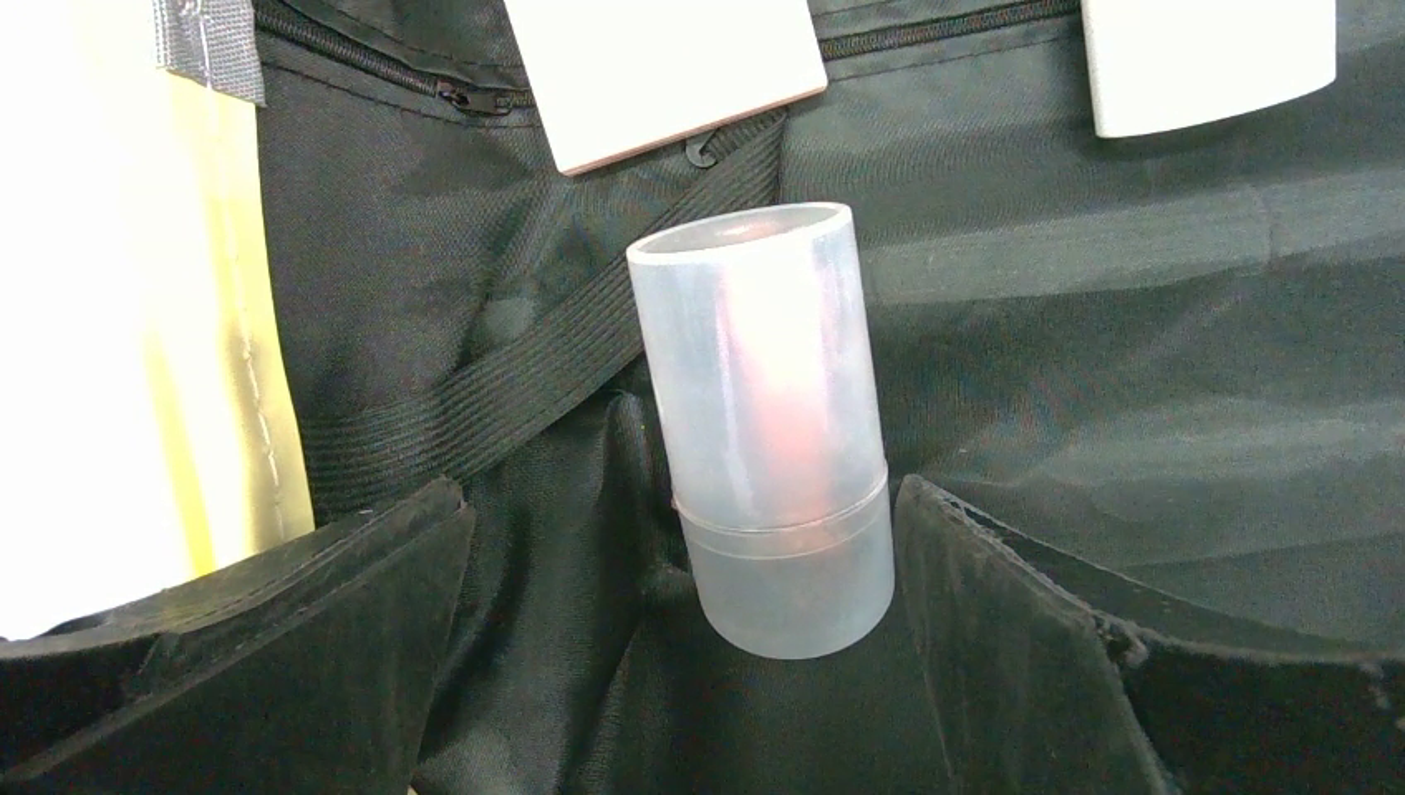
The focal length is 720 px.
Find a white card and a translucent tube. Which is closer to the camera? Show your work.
White card: at (651, 70), depth ≈ 18.8 cm
Translucent tube: at (748, 289), depth ≈ 13.8 cm
Comparison: 13.8 < 18.8
Closer to the camera: translucent tube
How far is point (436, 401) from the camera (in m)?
0.17
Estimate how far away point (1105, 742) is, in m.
0.07
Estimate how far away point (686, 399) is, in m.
0.15
